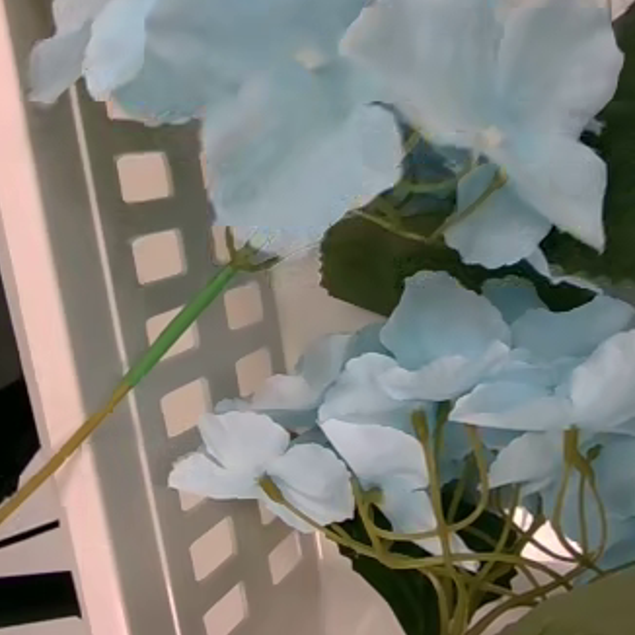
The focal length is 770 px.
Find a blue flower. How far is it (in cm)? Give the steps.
Position in the image: (234, 454)
Edge pixels: (204, 447), (351, 496)
Apparent size = sqrt((351 - 204)^2 + (496 - 447)^2) = 155 px
Physical size: about 4.2 cm
Depth = focal length * physical size / apparent size = 770 * 4.2 / 155 = 20.9 cm
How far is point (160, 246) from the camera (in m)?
0.242
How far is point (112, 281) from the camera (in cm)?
22.2
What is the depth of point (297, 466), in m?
0.205
